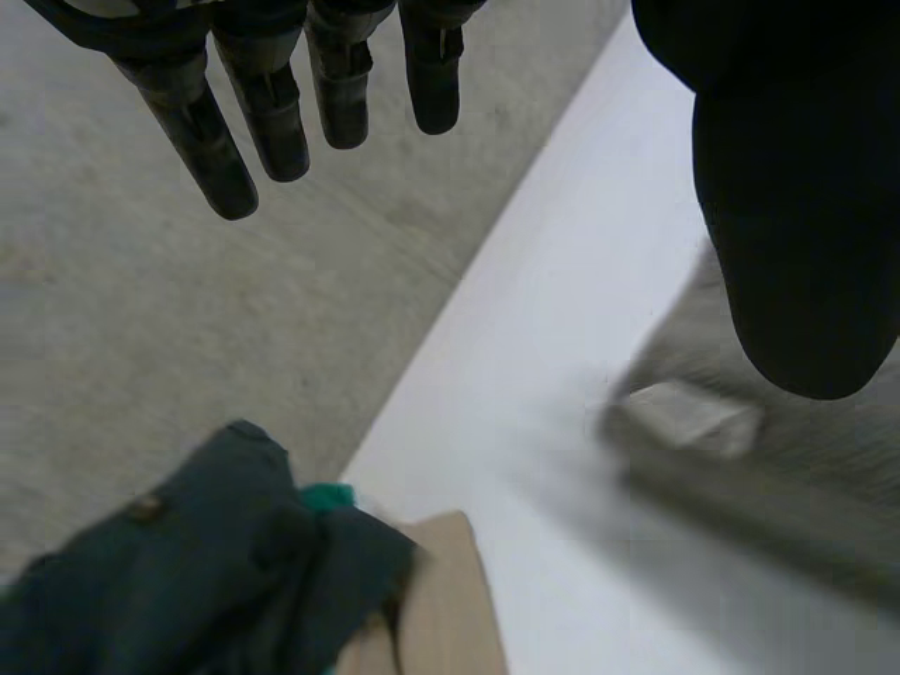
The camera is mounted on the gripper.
Query: For my lab report, what is the width of the white label?
(a) 7.1 cm
(b) 3.0 cm
(c) 10.9 cm
(d) 4.6 cm
Result: b
Query: Tell me the distance from the camera to the white label.
(a) 12.5 cm
(b) 25.0 cm
Result: b
